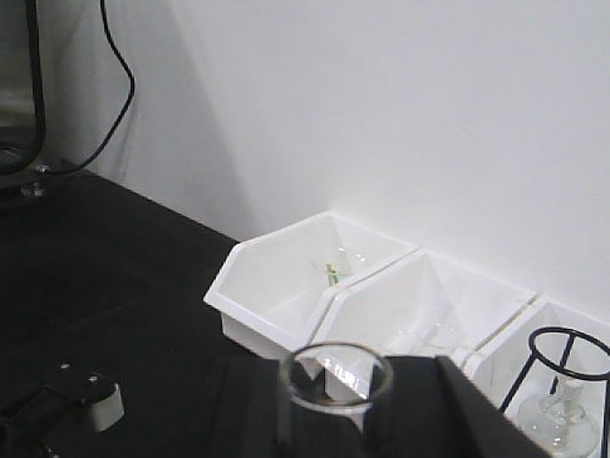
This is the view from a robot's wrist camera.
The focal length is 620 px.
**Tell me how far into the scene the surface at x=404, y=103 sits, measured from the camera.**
77.2 centimetres, roughly.

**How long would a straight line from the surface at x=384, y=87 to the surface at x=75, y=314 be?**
It comes to 48.6 centimetres.

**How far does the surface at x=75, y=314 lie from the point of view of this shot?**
Roughly 80.3 centimetres.

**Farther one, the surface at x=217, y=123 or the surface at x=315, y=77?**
My answer is the surface at x=217, y=123.

